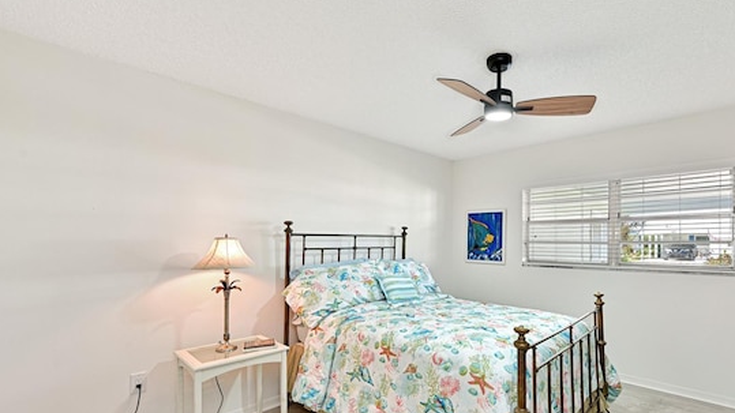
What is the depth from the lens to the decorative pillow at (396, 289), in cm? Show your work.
Opposite edges: (380, 289), (418, 289)
True span across the line of sight ≈ 31.9 cm
Apparent span = 418 − 380 = 38 px
Focal length ≈ 380 px
Depth = focal length × true span ÷ apparent span = 380 × 31.9 ÷ 38 = 319.0 cm
